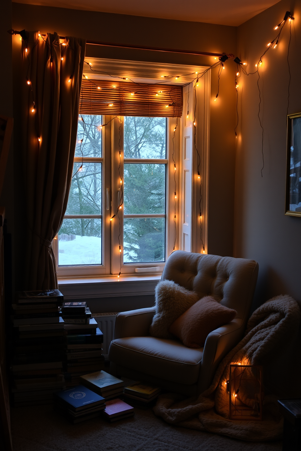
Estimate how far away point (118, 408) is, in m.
2.498
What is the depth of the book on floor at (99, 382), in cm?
267.0
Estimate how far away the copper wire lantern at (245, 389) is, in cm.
248.4
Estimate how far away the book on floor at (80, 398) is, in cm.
249.8
